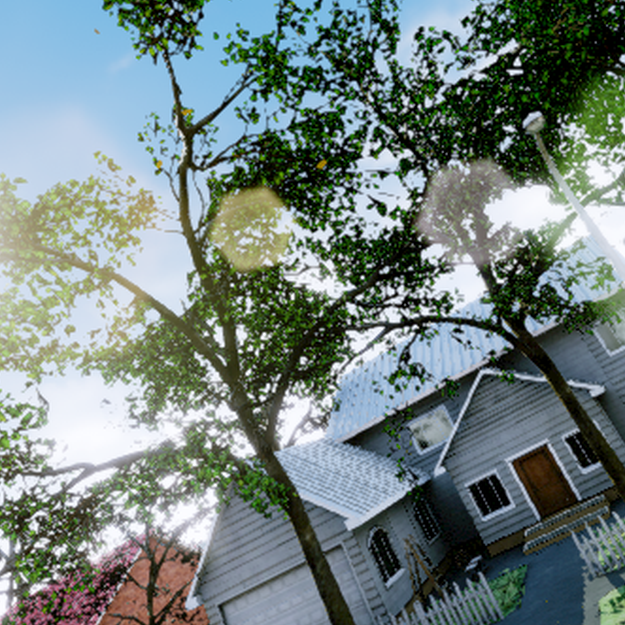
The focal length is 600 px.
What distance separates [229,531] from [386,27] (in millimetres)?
16995

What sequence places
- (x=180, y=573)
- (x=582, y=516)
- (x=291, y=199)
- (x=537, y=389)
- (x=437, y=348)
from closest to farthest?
(x=291, y=199) → (x=582, y=516) → (x=537, y=389) → (x=437, y=348) → (x=180, y=573)

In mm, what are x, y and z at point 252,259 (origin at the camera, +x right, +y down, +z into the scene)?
(-1390, -1357, 14529)

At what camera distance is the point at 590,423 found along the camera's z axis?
1726 centimetres

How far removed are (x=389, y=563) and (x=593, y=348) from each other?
38.0 ft

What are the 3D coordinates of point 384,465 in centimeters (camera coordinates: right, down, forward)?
(313, 616, 2640)

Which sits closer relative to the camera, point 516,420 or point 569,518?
point 569,518

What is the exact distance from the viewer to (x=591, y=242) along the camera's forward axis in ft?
93.0

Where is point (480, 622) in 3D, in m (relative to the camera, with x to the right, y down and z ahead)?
(4.35, 7.67, 16.46)

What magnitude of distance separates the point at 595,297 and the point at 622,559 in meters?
11.7

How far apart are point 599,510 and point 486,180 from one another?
12.7 m

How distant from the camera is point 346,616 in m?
15.2

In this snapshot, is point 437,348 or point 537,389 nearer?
point 537,389

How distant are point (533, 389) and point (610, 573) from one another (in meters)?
8.28

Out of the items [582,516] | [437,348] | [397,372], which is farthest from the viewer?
[437,348]

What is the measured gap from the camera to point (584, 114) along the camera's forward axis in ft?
42.6

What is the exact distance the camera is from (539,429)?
22.4m

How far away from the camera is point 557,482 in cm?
2210

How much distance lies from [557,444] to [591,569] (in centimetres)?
719

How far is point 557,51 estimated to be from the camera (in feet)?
26.8

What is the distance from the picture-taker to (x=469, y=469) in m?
23.4

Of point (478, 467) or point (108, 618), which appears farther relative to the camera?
point (108, 618)

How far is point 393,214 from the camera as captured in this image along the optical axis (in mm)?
10981
